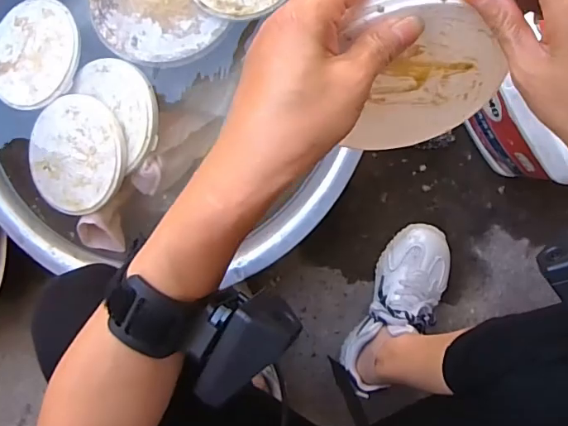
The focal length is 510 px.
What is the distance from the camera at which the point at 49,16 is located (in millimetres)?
576

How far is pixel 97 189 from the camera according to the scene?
0.601 m

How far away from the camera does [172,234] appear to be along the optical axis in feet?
0.741

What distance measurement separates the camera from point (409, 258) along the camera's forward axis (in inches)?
25.85

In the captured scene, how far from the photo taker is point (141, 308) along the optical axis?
233 mm

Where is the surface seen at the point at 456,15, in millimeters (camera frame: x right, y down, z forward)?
(93, -109, 253)

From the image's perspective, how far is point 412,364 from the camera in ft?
1.712

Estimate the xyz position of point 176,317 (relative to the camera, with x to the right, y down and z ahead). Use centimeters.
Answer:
(-5.3, 5.1, 24.0)

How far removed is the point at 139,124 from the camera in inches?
23.08

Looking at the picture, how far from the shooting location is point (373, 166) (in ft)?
2.280

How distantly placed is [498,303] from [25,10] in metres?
0.786

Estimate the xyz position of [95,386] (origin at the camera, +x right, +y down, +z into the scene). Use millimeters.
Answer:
(-100, 90, 241)

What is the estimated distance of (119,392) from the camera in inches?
9.63

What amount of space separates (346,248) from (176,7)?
1.303 feet
